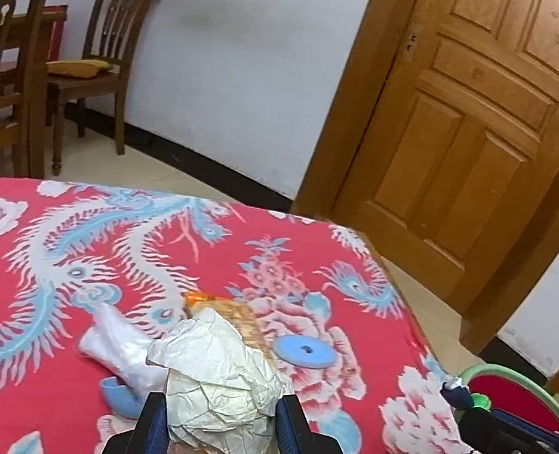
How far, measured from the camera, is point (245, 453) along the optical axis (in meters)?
0.102

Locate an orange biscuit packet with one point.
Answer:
[229,312]

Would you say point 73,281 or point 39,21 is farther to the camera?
point 39,21

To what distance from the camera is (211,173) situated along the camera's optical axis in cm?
165.7

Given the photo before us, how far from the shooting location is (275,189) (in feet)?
5.081

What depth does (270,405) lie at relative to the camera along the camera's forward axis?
0.350 ft

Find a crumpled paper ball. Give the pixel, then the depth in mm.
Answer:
(220, 387), 102 mm

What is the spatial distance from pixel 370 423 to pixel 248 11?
4.902 feet

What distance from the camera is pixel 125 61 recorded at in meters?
1.470

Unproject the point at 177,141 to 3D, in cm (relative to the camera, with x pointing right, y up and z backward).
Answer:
(-47.1, 42.5, -169.2)

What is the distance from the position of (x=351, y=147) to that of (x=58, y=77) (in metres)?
1.247

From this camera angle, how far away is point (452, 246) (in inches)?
57.77

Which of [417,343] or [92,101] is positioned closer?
[417,343]

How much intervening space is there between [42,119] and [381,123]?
131.3 cm

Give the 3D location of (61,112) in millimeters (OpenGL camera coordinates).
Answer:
(-856, 522, -1284)

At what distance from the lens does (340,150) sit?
139.3 cm

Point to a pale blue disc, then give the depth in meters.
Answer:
(305, 349), 0.272 meters

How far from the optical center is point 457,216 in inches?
56.29

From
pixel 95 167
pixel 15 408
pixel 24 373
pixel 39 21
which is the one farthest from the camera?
pixel 95 167

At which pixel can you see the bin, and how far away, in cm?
(528, 384), 38.1 cm

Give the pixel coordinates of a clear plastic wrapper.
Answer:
(116, 339)

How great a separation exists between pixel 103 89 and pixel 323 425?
162.9 cm
